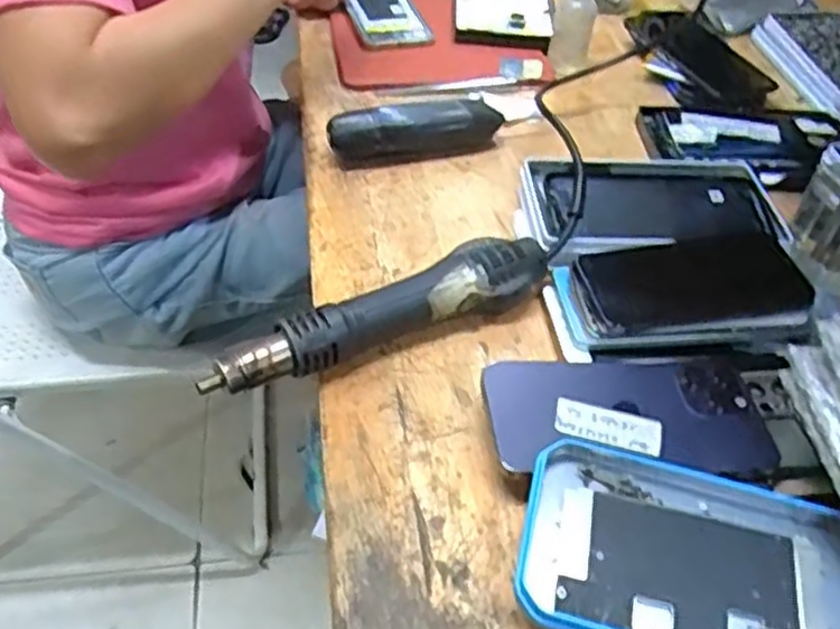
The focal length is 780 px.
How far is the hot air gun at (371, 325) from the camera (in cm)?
48.3
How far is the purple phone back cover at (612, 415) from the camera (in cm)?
43.9
